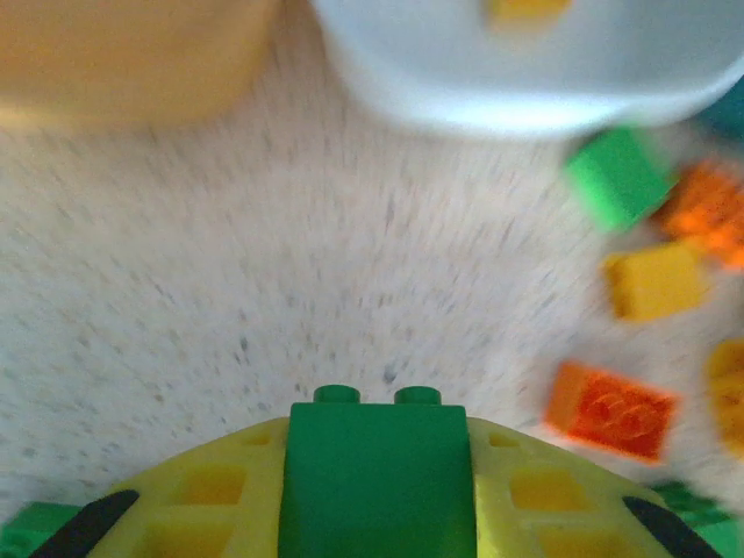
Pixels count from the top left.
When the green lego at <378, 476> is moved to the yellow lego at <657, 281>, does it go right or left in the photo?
right
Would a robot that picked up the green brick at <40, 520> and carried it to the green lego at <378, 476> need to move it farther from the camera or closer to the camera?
closer
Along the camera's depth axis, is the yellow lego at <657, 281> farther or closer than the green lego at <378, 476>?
farther
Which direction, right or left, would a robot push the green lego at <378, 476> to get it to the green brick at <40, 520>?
left
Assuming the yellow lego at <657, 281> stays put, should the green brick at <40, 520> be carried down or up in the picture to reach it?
up
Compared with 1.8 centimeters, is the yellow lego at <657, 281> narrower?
nope
